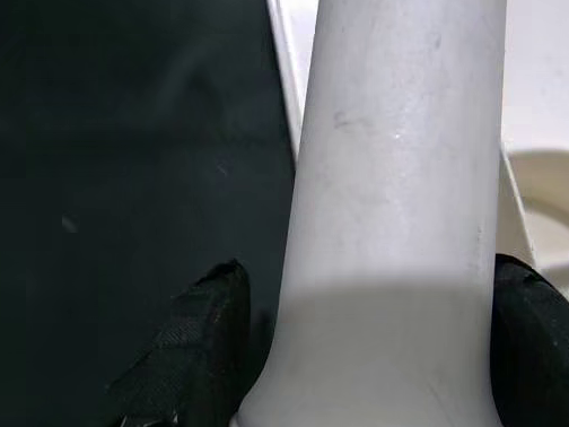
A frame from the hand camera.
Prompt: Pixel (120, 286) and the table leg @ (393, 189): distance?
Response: 10.5 centimeters.

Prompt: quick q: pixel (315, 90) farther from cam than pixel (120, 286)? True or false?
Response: False.

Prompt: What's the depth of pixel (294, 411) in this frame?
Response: 6.9 centimeters.

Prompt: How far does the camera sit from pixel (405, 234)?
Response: 7.4 centimeters.

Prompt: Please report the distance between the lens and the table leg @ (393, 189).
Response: 7.6 centimeters.

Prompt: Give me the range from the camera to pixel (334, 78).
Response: 8.6 centimeters.

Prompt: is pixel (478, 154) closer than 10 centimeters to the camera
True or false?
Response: True.

